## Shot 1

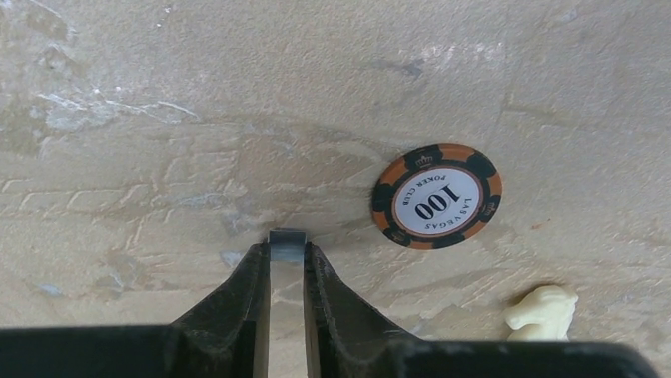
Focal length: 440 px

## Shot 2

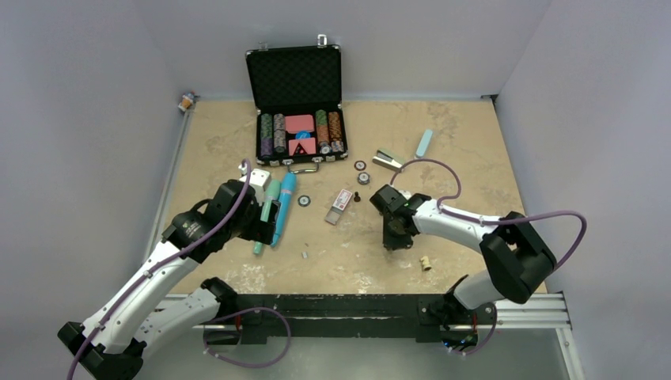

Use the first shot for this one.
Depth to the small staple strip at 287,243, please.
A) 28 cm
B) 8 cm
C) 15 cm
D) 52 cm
C)
